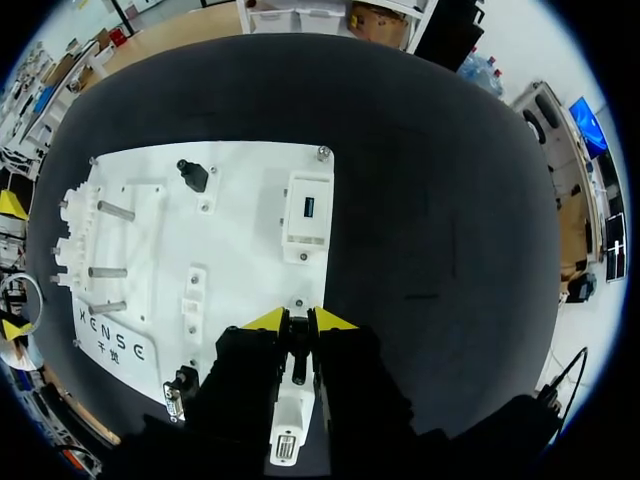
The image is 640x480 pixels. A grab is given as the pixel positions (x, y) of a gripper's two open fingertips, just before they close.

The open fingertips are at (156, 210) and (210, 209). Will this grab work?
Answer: No

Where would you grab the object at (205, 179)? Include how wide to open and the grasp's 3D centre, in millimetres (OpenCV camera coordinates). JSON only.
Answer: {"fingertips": [[189, 219], [212, 149]], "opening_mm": 55, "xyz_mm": [-77, -37, 134]}

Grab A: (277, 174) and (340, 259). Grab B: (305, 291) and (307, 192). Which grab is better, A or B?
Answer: A

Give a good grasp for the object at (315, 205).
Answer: [[269, 214], [344, 221]]

